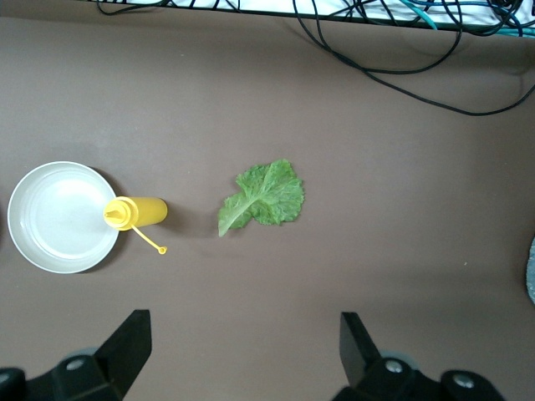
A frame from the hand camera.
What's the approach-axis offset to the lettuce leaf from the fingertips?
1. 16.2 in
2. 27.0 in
1.
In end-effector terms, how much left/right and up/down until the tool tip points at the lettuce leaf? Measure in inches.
right 0.6 in, up 0.7 in
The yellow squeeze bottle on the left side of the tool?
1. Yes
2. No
1.
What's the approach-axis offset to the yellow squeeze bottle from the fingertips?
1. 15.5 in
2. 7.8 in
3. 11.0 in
3.
